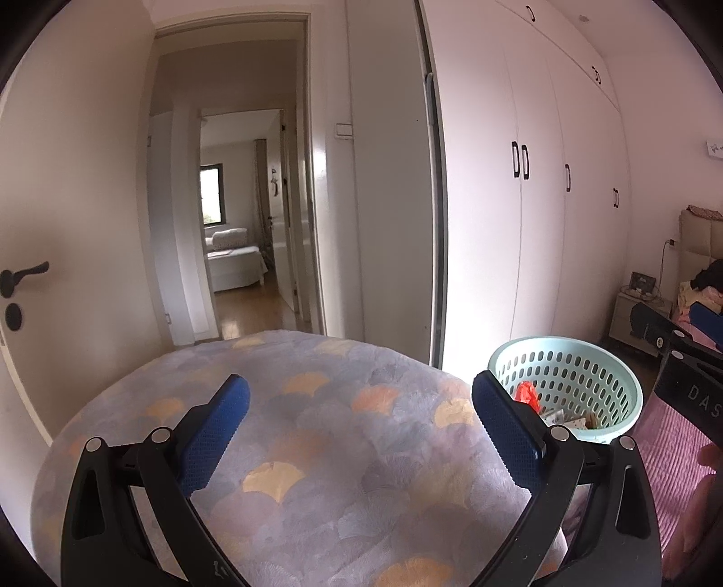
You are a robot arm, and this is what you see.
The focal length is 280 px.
Report the depth value at point 370,375. Give it in mm. Just the number.
348
How far from the camera would you say point 447,109 is (mm)? Just the number.
585
Depth reading at point 423,439 (mm)? Just the number.
242
how far between point 478,193 and point 314,316
Give it in mm. Just the number.
985
Between point 446,188 and point 314,316, which is nearer the lens?
point 446,188
Camera-wise, point 255,253 or point 478,193, which is closer?
point 478,193
How far is point 423,439 from point 446,188 (mm)? Just the number.
610
